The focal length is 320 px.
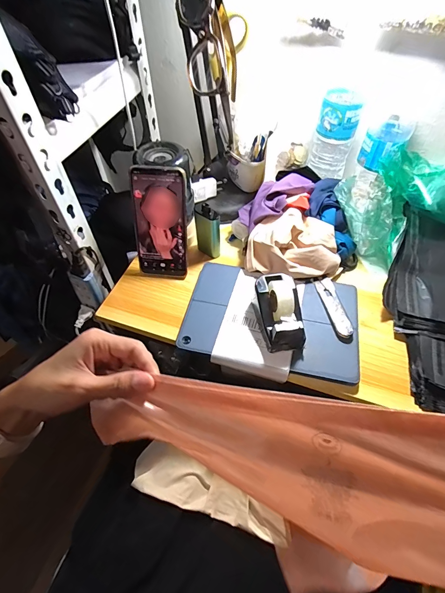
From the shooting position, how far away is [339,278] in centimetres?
51.1

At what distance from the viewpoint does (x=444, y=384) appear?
0.381 meters

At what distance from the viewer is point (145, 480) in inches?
18.02

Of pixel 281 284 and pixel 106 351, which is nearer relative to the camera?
pixel 106 351

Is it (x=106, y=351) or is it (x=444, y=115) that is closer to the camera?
(x=106, y=351)

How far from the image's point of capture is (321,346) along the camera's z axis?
1.394 feet

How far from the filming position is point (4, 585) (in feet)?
2.651

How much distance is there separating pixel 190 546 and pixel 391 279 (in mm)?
456

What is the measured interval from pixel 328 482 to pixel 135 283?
1.279 ft

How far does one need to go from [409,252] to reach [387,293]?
0.089 metres

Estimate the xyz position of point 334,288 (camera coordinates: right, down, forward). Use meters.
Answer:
(0.169, -0.012, 0.478)

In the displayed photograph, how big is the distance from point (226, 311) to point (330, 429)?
26.6 cm

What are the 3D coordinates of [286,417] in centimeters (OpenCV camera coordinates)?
(4.3, 8.3, 21.6)

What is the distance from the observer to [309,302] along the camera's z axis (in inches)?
18.24

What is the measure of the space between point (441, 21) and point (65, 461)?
1293mm

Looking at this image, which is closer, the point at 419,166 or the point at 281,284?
the point at 281,284

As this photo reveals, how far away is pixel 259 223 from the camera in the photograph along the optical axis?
507 mm

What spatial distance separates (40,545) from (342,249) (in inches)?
42.64

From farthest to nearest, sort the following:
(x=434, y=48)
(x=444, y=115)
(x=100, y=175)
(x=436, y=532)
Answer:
1. (x=100, y=175)
2. (x=444, y=115)
3. (x=434, y=48)
4. (x=436, y=532)

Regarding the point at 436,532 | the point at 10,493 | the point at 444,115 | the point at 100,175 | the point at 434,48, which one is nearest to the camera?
the point at 436,532

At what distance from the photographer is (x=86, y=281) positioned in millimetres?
481

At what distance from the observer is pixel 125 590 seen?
1.225 feet

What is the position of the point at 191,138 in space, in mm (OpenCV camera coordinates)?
(-64, -327, 657)
